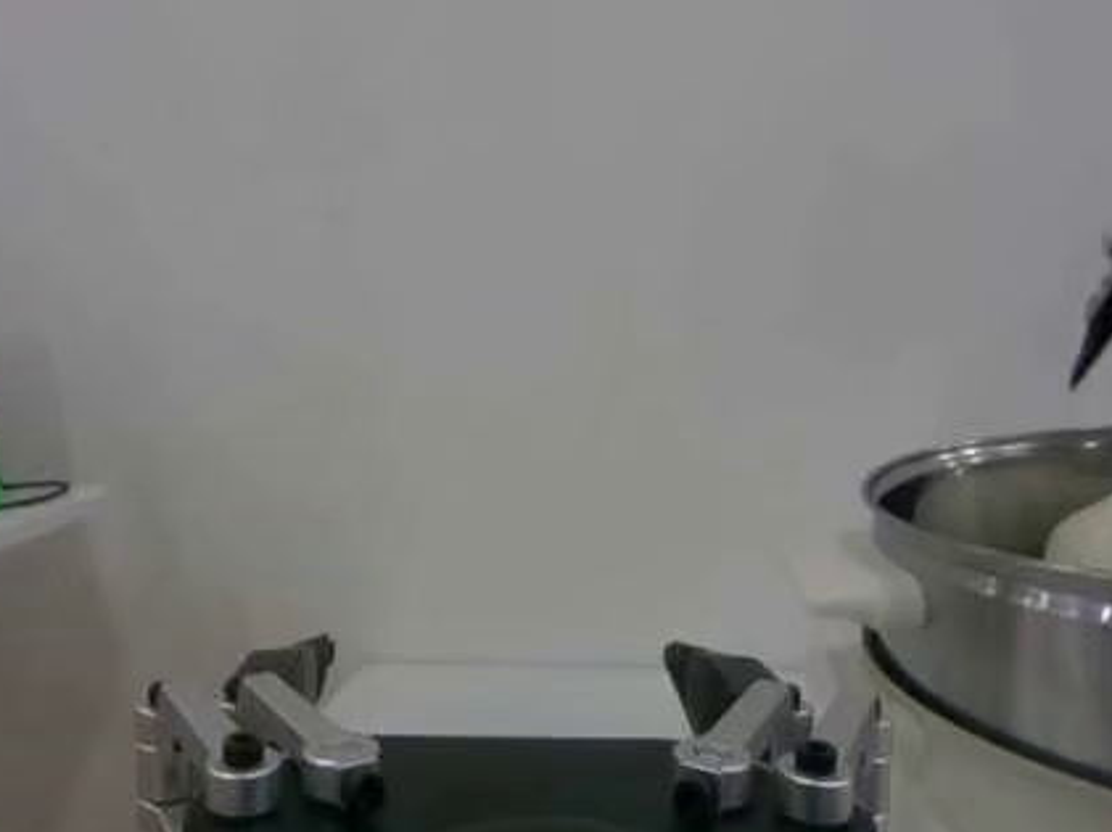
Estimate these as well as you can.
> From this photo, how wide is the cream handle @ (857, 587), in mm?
roughly 42 mm
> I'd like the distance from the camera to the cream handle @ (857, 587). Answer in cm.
The camera is 37.1 cm from the cream handle @ (857, 587).
